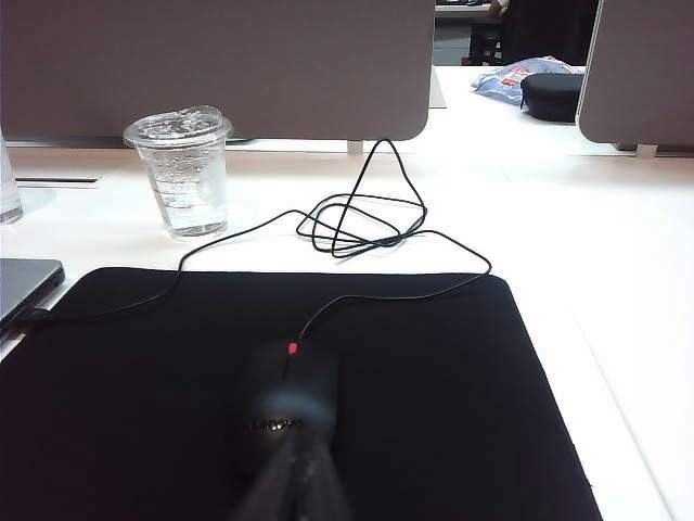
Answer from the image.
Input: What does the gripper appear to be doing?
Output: Reaching for the computer mouse.
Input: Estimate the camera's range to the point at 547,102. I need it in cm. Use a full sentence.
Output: Relative to the camera, the point at 547,102 sits at a depth of 84.2 cm.
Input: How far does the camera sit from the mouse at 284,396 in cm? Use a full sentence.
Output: In camera coordinates, the mouse at 284,396 has a depth of 26.0 cm.
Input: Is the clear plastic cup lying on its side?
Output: No, the cup is standing upright.
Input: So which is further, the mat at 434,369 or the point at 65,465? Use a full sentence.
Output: Depth comparison of the mat at 434,369 and the point at 65,465: the farther is the mat at 434,369.
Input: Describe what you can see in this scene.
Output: A black wired mouse sits on a black mat on a white desk, with its thin cable looped in a loose tangle behind the mat. A clear plastic cup stands behind the mat on the left, and the corner of a grey device shows at the left edge. Grey panels stand along the back of the desk, with a dark case and a bluish plastic bag in the gap between them.
